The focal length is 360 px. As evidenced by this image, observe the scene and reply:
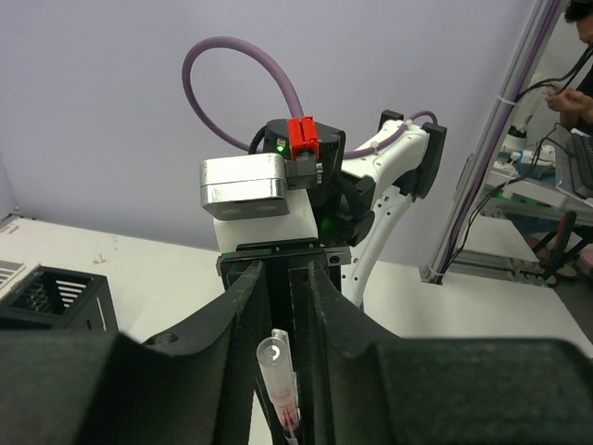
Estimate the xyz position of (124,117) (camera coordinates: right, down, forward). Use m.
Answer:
(-0.371, -0.225, 0.748)

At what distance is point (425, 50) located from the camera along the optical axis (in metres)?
0.627

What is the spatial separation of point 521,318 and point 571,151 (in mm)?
358

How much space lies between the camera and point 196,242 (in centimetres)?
89.6

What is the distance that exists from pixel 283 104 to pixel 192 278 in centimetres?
40.2

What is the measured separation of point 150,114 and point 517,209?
1.164 metres

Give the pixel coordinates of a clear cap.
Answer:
[275,364]

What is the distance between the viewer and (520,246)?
1024mm

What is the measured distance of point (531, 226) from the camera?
1.254 m

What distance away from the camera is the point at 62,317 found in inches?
18.91

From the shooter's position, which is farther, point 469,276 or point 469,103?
point 469,276

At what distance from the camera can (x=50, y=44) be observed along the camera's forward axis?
0.688 m

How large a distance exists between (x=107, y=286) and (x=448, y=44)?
27.37 inches

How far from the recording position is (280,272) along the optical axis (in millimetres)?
205

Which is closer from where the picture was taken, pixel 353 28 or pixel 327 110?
pixel 353 28

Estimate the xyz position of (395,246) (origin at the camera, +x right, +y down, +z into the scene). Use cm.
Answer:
(21.8, 4.9, 85.0)

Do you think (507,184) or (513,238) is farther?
(513,238)

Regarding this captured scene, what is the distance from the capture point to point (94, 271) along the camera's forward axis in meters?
0.740
